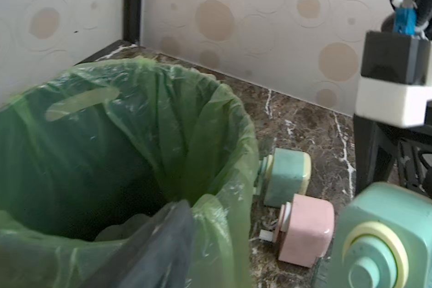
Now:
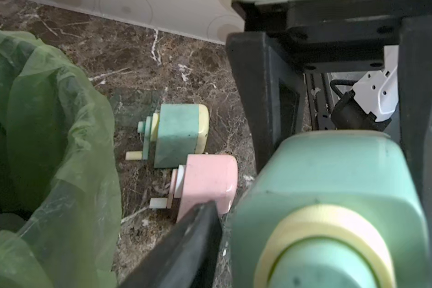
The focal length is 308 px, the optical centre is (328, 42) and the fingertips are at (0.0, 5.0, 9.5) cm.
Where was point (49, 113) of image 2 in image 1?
[217, 133]
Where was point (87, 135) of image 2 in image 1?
[250, 143]
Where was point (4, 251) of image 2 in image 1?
[210, 204]
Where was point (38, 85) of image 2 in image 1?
[217, 111]
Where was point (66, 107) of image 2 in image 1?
[233, 127]
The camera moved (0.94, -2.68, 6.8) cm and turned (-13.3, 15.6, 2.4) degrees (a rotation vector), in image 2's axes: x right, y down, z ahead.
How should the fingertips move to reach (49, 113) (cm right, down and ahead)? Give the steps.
Match in image 1: (217, 133)
Lens distortion: small
Corrected for the turn = (217, 133) rotated by (13.3, -15.6, -2.4) degrees = (120, 73)
Shift in x = 120 − 49 = 71 px
Pixels from centre = 120 − 328 = -208 px
Depth = (focal length × move right − pixels from centre × move ahead) ÷ shift = (308 × 0.94 − (-208) × 6.8) ÷ 71 = (289.52 − (-1414.4)) ÷ 71 = 1703.92 ÷ 71 = 24.0 cm
Right of the camera ≈ -21.8 cm
Down from the camera ≈ 5.2 cm
From the fingertips = (right, down, depth) − fingertips = (-21.8, 5.2, 24.0) − (0.0, 5.0, 9.5) = (-21.8, 0.2, 14.5) cm
Between the fingers? no
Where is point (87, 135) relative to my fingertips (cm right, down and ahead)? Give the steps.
Match in image 1: (250, 143)
Lens distortion: small
Corrected for the turn = (250, 143) rotated by (13.3, -15.6, -2.4) degrees = (162, 80)
Shift in x = 162 − 87 = 75 px
Pixels from centre = 162 − 328 = -166 px
Depth = (focal length × move right − pixels from centre × move ahead) ÷ shift = (308 × 0.94 − (-166) × 6.8) ÷ 75 = (289.52 − (-1128.8)) ÷ 75 = 1418.32 ÷ 75 = 18.9 cm
Right of the camera ≈ -14.9 cm
Down from the camera ≈ 5.3 cm
From the fingertips = (right, down, depth) − fingertips = (-14.9, 5.3, 18.9) − (0.0, 5.0, 9.5) = (-14.9, 0.3, 9.4) cm
Between the fingers? no
